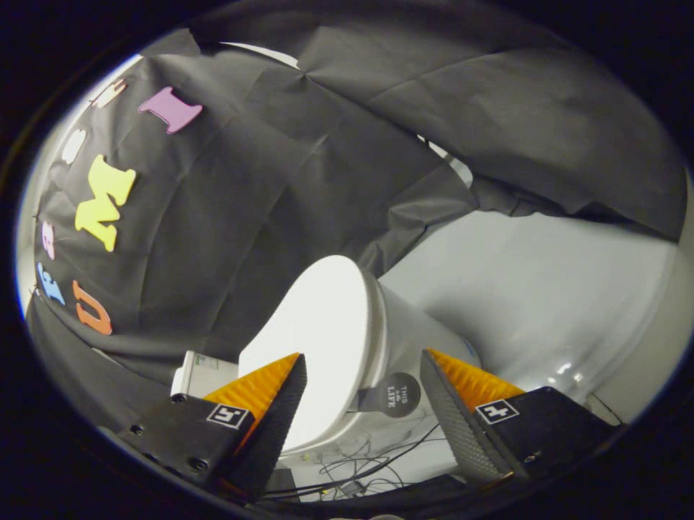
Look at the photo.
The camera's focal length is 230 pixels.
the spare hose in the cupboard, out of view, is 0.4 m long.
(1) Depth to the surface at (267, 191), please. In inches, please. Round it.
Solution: 34 in
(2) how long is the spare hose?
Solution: 0.4 m
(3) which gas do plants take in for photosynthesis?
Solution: carbon dioxide
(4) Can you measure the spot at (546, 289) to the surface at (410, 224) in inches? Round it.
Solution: 26 in
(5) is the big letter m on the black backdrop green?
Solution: no, the m is yellow
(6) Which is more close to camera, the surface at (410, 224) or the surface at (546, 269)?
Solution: the surface at (546, 269)
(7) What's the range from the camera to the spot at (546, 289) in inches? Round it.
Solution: 15 in
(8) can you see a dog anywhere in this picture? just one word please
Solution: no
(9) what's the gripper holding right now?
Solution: the gripper isn't holding anything, its jaws are open.
